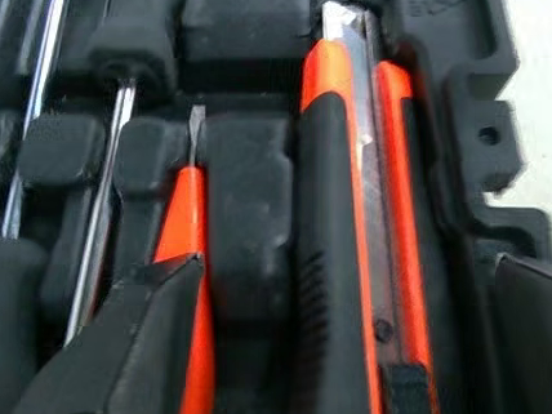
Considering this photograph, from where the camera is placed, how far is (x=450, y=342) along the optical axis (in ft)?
0.31

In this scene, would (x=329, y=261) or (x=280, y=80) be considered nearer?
(x=329, y=261)

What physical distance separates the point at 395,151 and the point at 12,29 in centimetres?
10.8

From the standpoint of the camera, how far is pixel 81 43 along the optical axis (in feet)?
0.46

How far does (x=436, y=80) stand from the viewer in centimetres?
11.9

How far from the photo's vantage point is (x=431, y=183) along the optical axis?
110 millimetres

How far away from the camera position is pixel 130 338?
0.07 m

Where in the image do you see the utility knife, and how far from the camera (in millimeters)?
(342, 283), 94 millimeters

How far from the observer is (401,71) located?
0.13m

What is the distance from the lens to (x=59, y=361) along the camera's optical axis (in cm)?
6.6

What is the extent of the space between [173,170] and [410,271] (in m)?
0.06

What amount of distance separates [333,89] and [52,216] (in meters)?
0.07

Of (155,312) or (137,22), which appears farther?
(137,22)

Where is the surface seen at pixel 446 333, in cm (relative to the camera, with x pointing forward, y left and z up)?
(9.6, -3.4, -2.5)

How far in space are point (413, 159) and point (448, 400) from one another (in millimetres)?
53

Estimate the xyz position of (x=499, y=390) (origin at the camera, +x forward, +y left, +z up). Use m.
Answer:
(0.086, -0.040, -0.033)

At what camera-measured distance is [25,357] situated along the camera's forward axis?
0.10 m

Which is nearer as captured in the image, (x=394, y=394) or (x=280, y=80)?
(x=394, y=394)
